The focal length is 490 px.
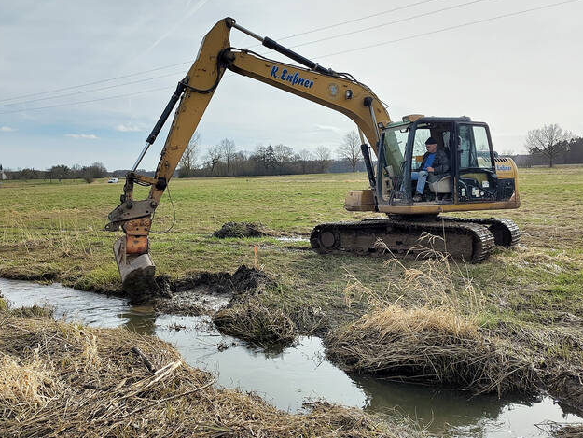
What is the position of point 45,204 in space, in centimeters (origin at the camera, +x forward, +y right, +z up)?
(3300, -1685, 96)

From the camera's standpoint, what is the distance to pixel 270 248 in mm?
13510

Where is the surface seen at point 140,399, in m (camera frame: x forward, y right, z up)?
(4.11, -1.25, -1.48)

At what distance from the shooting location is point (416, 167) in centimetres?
1114

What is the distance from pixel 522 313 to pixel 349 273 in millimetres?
3410

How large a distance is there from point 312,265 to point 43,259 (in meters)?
6.92

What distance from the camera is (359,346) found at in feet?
19.4

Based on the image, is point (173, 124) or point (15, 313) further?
point (173, 124)

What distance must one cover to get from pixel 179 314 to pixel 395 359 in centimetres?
380

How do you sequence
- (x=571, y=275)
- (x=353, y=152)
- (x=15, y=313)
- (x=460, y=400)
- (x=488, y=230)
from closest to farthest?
(x=460, y=400), (x=15, y=313), (x=571, y=275), (x=488, y=230), (x=353, y=152)

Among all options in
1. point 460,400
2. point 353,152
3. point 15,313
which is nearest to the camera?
point 460,400

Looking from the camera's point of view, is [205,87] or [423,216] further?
[423,216]

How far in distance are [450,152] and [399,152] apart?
1.10 metres

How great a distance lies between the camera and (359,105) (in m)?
11.8

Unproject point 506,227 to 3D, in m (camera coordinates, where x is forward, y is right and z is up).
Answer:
(11.93, 5.06, -0.18)

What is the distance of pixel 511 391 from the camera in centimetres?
512

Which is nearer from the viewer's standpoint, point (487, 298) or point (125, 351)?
point (125, 351)

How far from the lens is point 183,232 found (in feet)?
57.7

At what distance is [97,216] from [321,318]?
21.0 meters

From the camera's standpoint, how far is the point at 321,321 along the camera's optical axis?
6.99 meters

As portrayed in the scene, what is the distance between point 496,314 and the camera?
6876 mm

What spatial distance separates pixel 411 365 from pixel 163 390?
8.68 ft

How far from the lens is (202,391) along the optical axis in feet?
14.6
